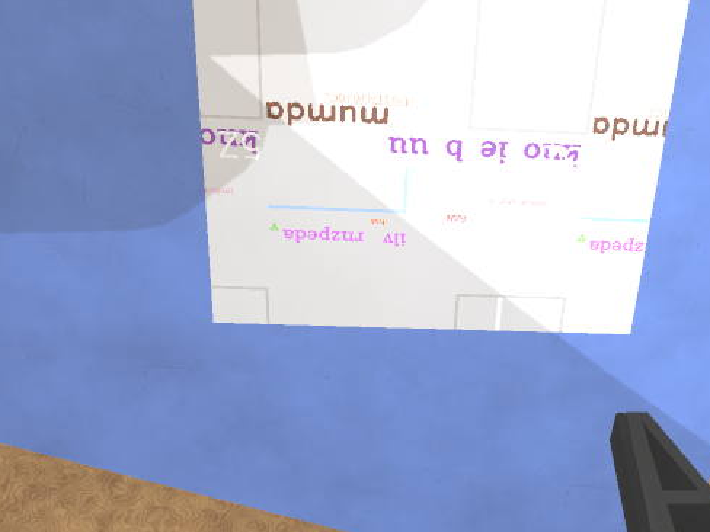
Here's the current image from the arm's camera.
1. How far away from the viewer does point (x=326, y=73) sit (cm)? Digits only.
35
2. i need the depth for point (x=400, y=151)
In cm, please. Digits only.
36
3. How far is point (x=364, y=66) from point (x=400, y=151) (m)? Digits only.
0.04
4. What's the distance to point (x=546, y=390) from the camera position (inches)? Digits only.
16
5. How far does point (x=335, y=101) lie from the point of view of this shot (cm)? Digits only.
35
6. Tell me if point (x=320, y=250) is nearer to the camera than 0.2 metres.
No
